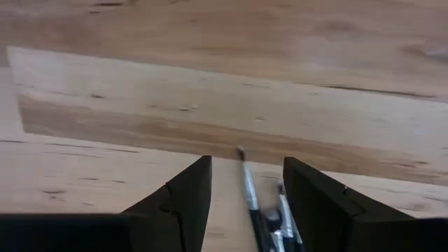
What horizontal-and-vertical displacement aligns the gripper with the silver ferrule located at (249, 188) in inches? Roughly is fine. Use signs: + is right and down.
+0, +1
